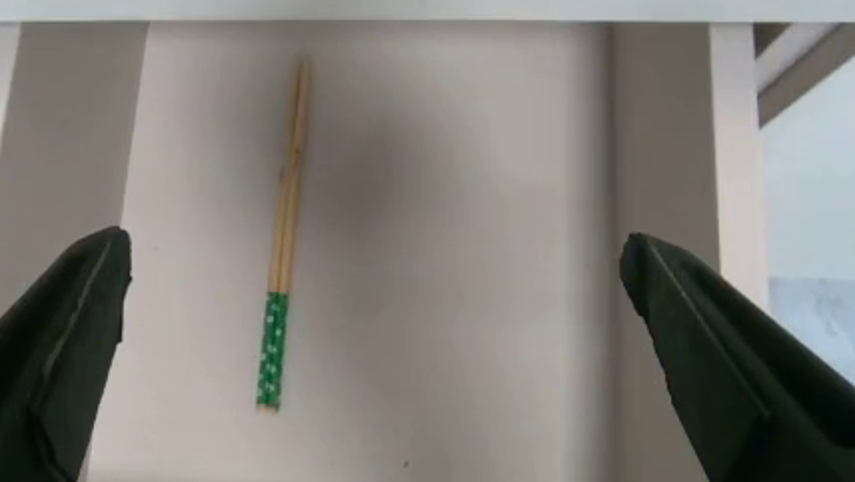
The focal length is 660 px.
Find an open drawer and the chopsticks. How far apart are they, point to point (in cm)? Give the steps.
Open drawer: at (496, 409), depth ≈ 38.1 cm
Chopsticks: at (284, 239), depth ≈ 40.9 cm
Difference in the image plane ≈ 16.0 cm
Depth difference = 40.9 - 38.1 = 2.8 cm
Distance = sqrt(difference in the image plane^2 + depth difference^2) = sqrt(16.0^2 + 2.8^2) = 16.2 cm
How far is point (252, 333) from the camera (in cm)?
40.5
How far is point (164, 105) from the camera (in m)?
0.43
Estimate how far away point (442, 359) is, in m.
0.39
